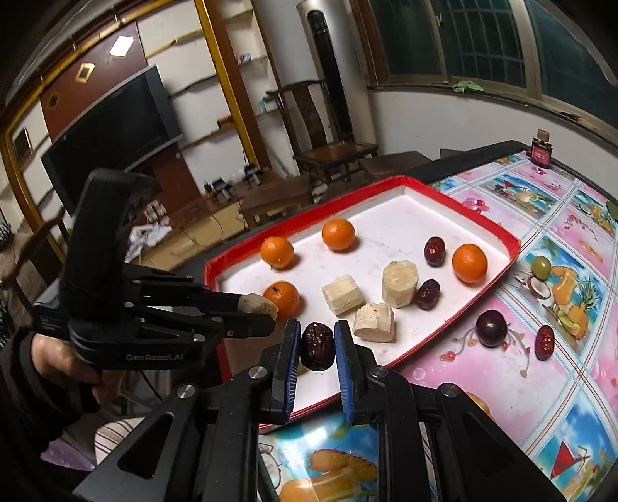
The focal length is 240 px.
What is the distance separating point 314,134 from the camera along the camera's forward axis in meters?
1.495

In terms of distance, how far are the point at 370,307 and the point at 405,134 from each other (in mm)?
1896

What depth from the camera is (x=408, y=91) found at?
128.8 centimetres

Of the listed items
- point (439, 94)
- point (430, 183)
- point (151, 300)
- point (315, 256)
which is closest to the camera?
point (151, 300)

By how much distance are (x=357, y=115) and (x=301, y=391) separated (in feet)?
6.553

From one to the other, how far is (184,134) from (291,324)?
79.65 inches

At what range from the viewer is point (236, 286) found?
265mm

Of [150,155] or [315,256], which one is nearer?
[315,256]

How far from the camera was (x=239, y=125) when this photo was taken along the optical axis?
5.195 ft

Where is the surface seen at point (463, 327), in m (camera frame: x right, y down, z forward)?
(0.126, 0.052, 0.169)

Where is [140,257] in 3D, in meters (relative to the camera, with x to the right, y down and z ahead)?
(-1.289, -0.058, 1.408)

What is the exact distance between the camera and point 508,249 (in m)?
0.192

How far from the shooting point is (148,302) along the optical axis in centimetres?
15.6

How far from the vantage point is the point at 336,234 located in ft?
0.820

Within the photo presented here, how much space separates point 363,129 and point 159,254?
1885 mm

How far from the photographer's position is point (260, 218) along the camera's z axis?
134.3 cm

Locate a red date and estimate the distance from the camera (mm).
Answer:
[317,346], 114 mm

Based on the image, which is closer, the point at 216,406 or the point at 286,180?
the point at 216,406
